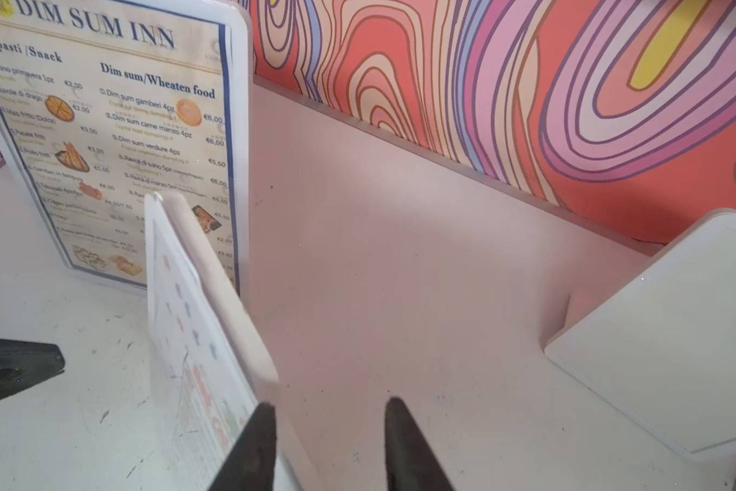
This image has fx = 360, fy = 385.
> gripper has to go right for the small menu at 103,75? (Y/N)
N.
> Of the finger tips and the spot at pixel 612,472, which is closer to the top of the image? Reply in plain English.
The finger tips are closer to the top edge than the spot at pixel 612,472.
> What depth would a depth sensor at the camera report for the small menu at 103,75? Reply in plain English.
Roughly 257 mm.
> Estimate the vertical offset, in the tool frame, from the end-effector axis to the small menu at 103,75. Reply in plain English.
Offset is 54 mm up.
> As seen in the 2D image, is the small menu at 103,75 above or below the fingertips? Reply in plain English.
The small menu at 103,75 appears above the fingertips in the 2D image.
